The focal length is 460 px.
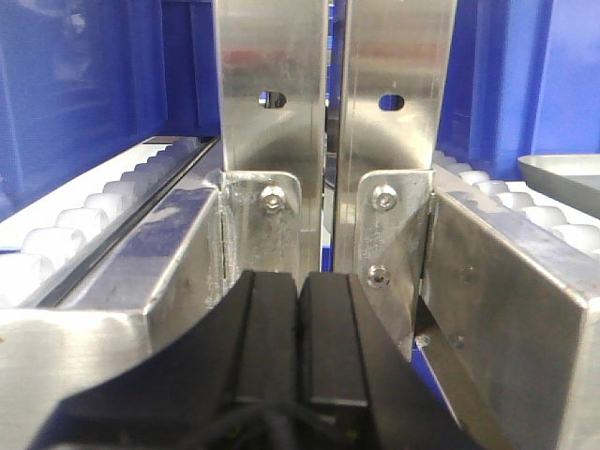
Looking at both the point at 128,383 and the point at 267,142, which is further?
the point at 267,142

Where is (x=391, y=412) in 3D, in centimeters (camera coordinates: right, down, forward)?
(1.4, 2.8, 6.3)

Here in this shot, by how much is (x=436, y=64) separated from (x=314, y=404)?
0.633 ft

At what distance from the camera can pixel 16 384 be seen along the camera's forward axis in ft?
0.27

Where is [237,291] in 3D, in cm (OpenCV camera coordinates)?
(-1.1, 1.8, 9.8)

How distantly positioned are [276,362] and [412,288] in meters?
0.19

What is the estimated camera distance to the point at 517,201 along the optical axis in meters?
0.33

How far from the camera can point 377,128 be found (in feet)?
0.72

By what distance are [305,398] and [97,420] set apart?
2.8 centimetres

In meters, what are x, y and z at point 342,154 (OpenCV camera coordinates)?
(0.025, -0.024, 0.217)

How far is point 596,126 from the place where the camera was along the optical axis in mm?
331

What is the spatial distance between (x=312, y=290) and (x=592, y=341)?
0.08 metres

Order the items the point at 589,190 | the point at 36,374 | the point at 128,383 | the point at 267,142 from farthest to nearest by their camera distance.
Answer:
the point at 589,190 > the point at 267,142 > the point at 36,374 > the point at 128,383

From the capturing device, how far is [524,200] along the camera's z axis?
32.5 centimetres

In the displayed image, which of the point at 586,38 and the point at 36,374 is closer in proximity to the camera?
the point at 36,374

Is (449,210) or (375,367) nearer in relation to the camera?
(375,367)

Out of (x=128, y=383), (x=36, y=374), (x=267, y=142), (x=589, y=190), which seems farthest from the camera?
(x=589, y=190)

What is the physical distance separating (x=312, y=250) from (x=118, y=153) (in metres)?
0.22

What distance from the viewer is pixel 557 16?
12.90 inches

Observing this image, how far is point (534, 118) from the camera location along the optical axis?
0.36m

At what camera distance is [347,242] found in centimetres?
23.9

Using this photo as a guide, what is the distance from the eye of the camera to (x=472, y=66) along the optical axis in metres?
0.40
